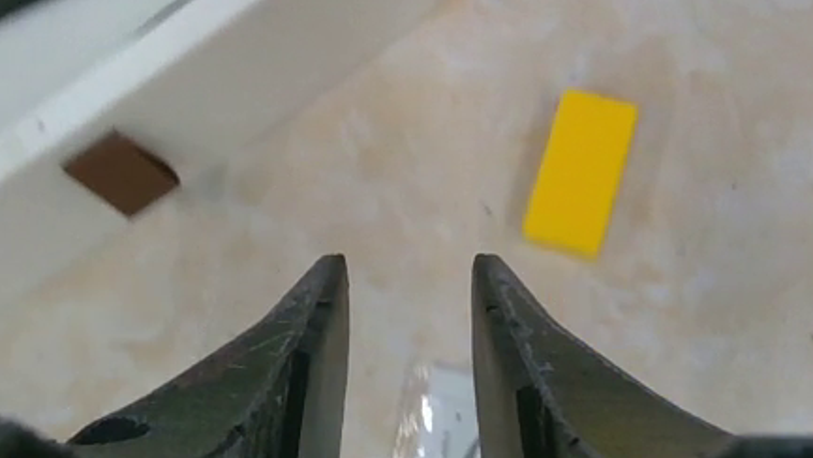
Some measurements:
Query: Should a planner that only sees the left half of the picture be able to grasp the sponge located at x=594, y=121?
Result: no
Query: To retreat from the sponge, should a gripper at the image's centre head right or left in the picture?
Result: left
